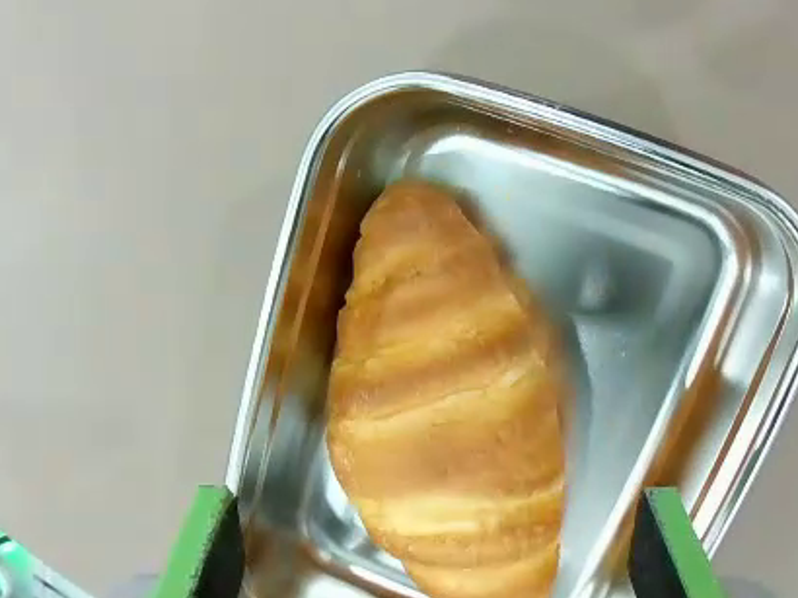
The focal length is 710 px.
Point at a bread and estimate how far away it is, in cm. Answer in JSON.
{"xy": [448, 400], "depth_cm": 18.0}
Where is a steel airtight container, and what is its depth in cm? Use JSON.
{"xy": [760, 263], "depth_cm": 18.6}
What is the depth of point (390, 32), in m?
0.20
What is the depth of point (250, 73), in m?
0.22
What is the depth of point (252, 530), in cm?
20.3
